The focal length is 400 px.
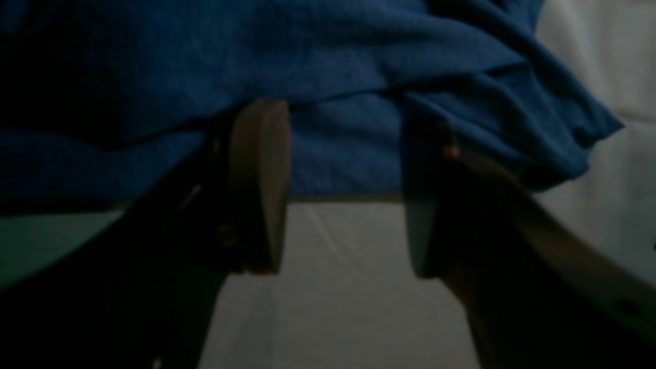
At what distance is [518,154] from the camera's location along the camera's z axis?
22.3 centimetres

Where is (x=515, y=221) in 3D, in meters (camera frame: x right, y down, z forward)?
(0.031, 0.006, 0.067)

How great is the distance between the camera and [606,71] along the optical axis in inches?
10.36

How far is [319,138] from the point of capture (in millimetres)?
194

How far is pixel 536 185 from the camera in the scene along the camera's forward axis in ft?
0.778

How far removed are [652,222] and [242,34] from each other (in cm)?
31.1

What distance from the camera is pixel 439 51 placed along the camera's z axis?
0.660 ft

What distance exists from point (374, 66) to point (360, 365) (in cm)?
15.3

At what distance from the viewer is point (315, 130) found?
193 millimetres

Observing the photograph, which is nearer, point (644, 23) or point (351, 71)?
point (351, 71)

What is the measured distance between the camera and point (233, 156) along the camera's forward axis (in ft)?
0.272

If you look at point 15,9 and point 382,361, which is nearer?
point 15,9

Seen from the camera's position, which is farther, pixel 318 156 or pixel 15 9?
pixel 318 156

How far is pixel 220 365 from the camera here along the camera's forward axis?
0.631 ft

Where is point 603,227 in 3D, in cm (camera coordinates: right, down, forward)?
(18.7, 2.9, 27.0)

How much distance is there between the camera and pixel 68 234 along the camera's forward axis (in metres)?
0.167

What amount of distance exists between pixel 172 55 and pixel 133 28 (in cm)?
1.7

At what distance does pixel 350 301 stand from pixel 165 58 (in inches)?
5.62

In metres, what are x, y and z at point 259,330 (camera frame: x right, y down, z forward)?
(-0.032, 0.068, 0.197)

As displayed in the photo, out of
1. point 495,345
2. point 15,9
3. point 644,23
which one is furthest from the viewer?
point 644,23

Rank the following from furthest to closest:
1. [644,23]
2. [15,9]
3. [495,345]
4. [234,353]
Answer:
[644,23] → [234,353] → [15,9] → [495,345]

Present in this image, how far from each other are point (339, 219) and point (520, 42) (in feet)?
0.458

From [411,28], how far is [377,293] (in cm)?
13.7
